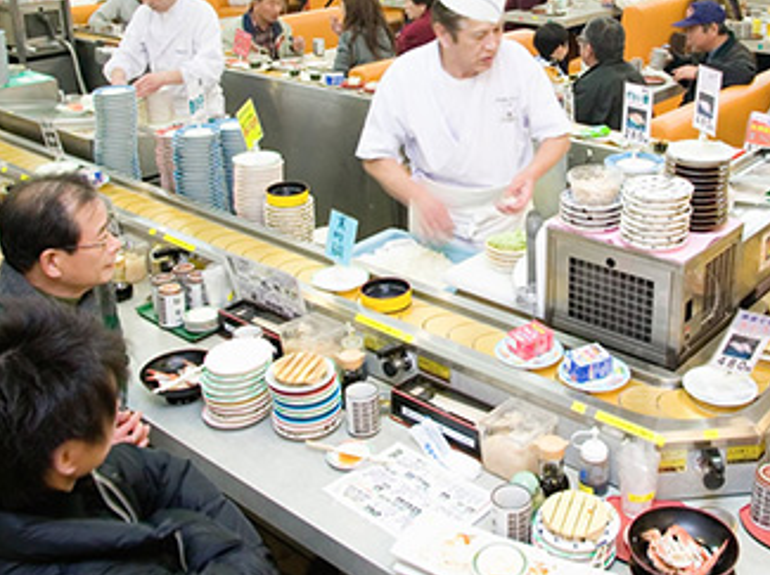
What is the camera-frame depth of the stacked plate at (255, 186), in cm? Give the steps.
Edges: (258, 149), (258, 223)
True span across the line of sight ≈ 28.3 cm
Span in pixels = 223 - 149 = 74 px
Focal length ≈ 870 px
Distance = focal length * true span / span in pixels = 870 * 28.3 / 74 = 332.7 cm
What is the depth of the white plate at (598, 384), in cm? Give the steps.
Edges: (559, 380), (631, 374)
True span across the line of sight ≈ 18.2 cm
Span in pixels = sqrt((631 - 559)^2 + (380 - 374)^2) = 72 px
Distance = focal length * true span / span in pixels = 870 * 18.2 / 72 = 219.9 cm
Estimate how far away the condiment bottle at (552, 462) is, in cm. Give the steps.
Edges: (547, 434), (551, 496)
True span across the line of sight ≈ 14.7 cm
Span in pixels = sqrt((551 - 547)^2 + (496 - 434)^2) = 62 px
Distance = focal length * true span / span in pixels = 870 * 14.7 / 62 = 206.3 cm
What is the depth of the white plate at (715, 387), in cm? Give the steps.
Edges: (681, 378), (758, 395)
True span across the line of sight ≈ 19.5 cm
Span in pixels = sqrt((758 - 681)^2 + (395 - 378)^2) = 79 px
Distance = focal length * true span / span in pixels = 870 * 19.5 / 79 = 214.7 cm
